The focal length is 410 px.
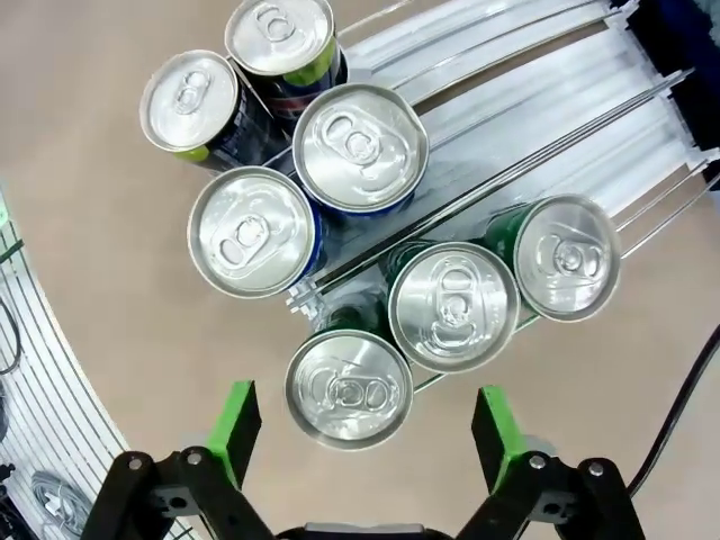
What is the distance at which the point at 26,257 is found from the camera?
44.2 cm

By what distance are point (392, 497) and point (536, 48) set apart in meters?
0.391

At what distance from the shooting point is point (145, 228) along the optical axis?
0.978ft

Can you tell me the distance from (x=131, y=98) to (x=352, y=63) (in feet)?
0.637

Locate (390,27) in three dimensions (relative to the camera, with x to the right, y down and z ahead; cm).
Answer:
(2.5, -19.5, 27.3)

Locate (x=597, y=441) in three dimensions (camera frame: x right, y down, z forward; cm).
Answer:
(21.2, 14.5, 29.6)

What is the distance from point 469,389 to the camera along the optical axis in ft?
0.973

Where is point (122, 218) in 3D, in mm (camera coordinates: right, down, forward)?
(-199, -50, 298)

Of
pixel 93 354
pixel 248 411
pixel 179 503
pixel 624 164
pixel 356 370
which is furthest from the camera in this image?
pixel 93 354

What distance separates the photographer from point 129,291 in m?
0.303

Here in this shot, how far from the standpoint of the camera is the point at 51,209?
0.985 feet

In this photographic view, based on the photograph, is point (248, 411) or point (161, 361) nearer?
point (248, 411)

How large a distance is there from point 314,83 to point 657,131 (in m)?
0.298

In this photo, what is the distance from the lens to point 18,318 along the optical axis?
1.478 ft

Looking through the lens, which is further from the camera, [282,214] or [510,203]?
[510,203]

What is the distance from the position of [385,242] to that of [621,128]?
0.733ft

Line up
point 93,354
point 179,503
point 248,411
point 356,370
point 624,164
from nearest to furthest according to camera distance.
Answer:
point 179,503
point 248,411
point 356,370
point 624,164
point 93,354

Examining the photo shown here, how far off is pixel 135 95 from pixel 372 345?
304 mm

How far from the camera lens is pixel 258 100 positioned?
0.668 ft

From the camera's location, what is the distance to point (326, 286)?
29.1 centimetres

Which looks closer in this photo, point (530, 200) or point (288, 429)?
point (530, 200)

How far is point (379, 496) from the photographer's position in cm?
30.8

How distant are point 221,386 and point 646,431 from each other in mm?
386
